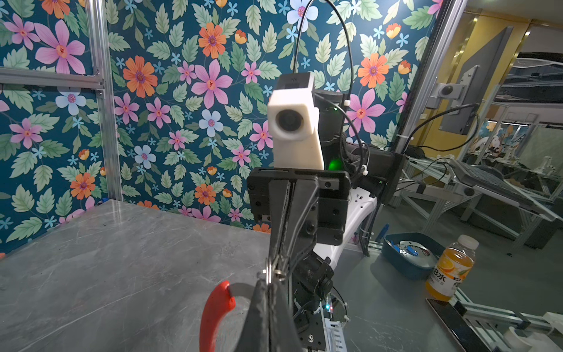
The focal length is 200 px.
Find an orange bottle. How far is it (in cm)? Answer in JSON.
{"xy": [456, 262], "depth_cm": 55.0}
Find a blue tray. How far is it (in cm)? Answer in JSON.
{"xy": [413, 272], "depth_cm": 63.9}
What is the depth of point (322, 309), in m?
0.484
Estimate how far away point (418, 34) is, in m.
0.554
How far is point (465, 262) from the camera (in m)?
0.542
